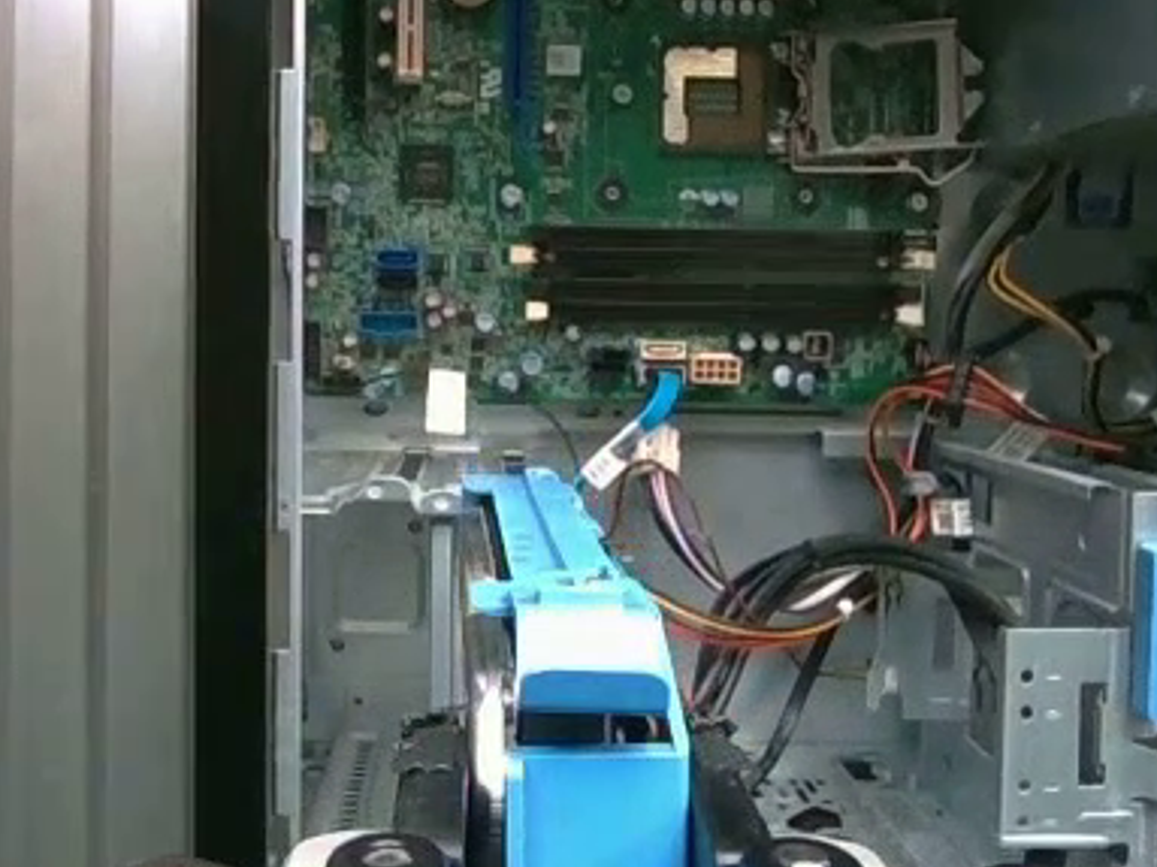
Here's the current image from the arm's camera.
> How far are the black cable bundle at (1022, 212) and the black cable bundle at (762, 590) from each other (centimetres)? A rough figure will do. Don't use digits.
seventeen centimetres
